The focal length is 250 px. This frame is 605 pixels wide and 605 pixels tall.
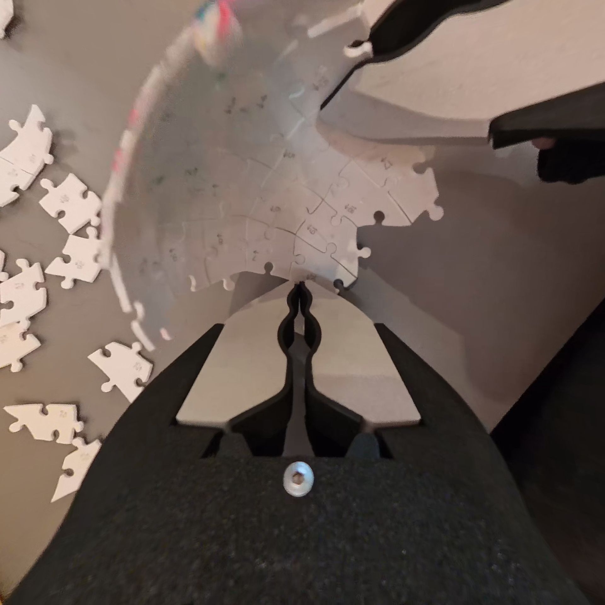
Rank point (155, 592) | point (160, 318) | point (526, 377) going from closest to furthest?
point (155, 592) → point (160, 318) → point (526, 377)

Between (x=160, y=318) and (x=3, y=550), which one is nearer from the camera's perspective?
(x=160, y=318)

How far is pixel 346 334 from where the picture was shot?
0.297ft

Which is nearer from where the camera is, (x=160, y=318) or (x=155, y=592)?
(x=155, y=592)

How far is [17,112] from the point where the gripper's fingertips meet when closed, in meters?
0.203

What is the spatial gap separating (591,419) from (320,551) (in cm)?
15.4

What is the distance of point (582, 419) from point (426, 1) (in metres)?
0.177

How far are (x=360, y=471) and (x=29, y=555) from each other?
24.1 centimetres

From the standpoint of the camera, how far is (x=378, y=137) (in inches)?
3.20

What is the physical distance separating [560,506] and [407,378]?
0.120 meters

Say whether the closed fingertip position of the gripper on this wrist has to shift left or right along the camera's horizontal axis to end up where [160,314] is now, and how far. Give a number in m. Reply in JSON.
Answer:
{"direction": "left", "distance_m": 0.044}

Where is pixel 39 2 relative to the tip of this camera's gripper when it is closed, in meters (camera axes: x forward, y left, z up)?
(0.010, 0.158, 0.172)

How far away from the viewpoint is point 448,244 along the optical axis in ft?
0.472

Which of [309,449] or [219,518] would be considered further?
[309,449]

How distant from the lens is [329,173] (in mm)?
117

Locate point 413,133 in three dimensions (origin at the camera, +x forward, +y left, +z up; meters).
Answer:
(0.072, -0.032, 0.048)

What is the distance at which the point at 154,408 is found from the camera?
2.60 inches

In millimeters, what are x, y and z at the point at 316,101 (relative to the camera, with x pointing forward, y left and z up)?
(89, -5, 70)

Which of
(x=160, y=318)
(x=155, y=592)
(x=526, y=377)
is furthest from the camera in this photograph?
(x=526, y=377)

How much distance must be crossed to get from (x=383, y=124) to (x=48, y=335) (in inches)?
8.23

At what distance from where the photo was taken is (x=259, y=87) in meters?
0.074

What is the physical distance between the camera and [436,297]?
0.473 ft

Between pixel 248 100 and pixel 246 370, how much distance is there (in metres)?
0.081

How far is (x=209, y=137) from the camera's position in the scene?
77 millimetres

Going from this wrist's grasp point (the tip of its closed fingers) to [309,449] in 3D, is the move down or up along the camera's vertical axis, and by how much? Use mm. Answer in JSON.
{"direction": "down", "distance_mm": 96}

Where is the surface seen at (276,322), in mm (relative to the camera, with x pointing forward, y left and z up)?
(96, 10, -8)

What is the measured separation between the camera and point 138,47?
0.151 m
